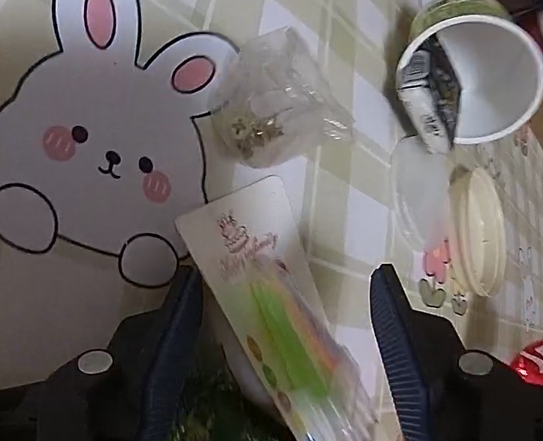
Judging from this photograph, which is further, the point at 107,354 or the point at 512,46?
the point at 512,46

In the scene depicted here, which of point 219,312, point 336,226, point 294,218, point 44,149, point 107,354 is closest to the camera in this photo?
point 107,354

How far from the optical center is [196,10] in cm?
14.7

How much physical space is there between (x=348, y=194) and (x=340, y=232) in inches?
0.78

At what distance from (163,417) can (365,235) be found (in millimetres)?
143

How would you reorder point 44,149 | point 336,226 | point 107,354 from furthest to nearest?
1. point 336,226
2. point 44,149
3. point 107,354

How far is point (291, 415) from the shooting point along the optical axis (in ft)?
0.387

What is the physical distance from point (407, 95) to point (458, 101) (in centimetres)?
5.8

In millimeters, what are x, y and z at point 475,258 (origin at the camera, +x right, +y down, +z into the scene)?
(151, 31, 320)

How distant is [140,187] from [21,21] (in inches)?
2.25

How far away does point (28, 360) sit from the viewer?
0.097 m

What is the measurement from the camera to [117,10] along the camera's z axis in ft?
0.406

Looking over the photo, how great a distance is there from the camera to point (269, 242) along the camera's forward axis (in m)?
0.157

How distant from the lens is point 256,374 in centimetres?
11.8

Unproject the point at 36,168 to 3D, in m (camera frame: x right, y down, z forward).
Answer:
(-0.058, -0.011, 0.104)

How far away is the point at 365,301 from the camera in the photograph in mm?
203

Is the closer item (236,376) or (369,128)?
(236,376)

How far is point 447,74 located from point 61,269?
0.760ft

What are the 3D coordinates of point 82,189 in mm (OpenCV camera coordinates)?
(-49, -7, 113)

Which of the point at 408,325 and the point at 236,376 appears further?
the point at 236,376

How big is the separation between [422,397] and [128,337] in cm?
6.0

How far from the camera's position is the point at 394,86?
0.253m

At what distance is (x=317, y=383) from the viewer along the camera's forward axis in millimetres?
130
